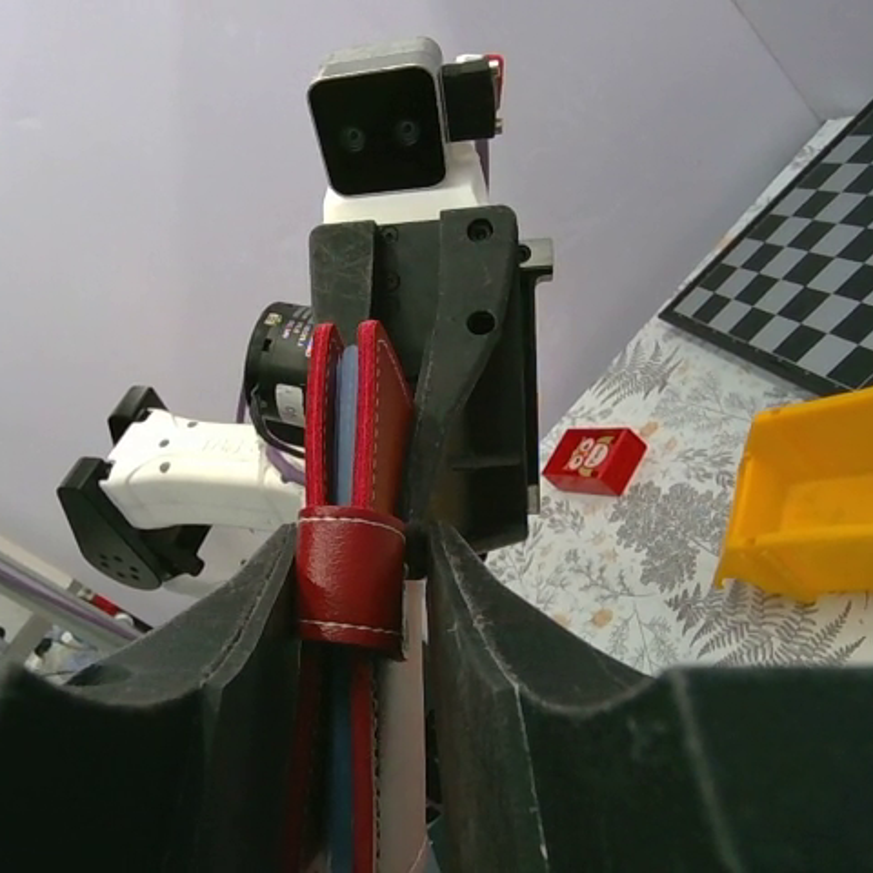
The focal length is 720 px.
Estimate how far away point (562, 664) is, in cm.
7.5
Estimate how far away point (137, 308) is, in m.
0.796
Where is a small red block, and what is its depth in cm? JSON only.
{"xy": [597, 459], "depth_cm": 74.4}
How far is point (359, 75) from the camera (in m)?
0.218
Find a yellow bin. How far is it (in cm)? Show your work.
Location: (842, 504)
Endpoints: (834, 397), (834, 592)
Size in the image = 592 − 397 = 195 px
Actual size ≈ 13.2 cm
Distance = focal length × actual size ÷ size in the image = 720 × 13.2 ÷ 195 = 48.7 cm
